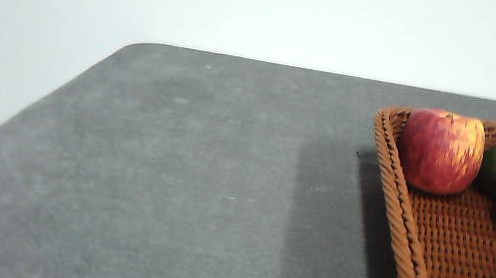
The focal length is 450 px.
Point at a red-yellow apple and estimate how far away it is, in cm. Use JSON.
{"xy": [442, 143], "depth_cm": 36.8}
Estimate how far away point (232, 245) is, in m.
0.33
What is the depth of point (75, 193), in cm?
35.0
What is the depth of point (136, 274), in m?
0.29
